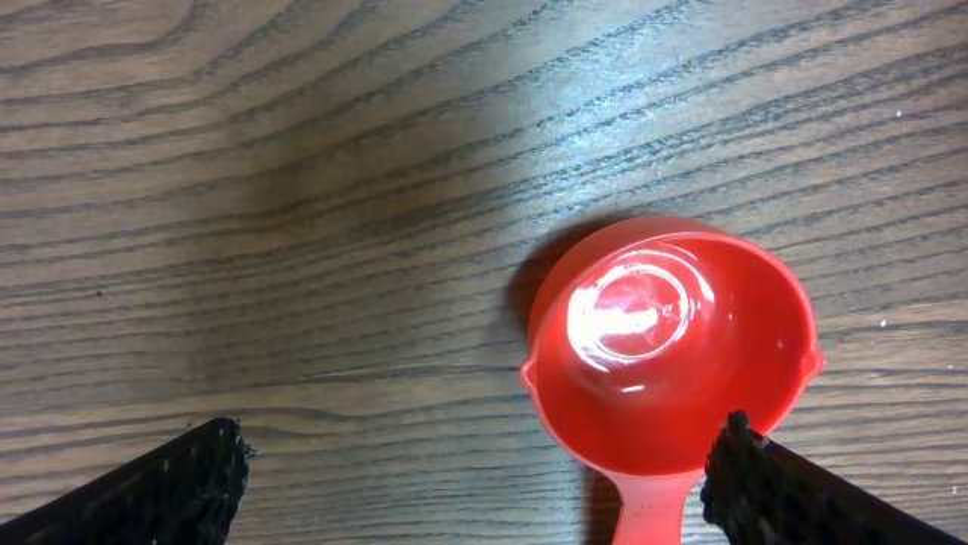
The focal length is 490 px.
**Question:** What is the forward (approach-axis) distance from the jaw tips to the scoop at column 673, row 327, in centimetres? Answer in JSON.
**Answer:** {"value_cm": 4.6}

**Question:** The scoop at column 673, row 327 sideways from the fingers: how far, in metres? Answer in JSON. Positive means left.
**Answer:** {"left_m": -0.053}

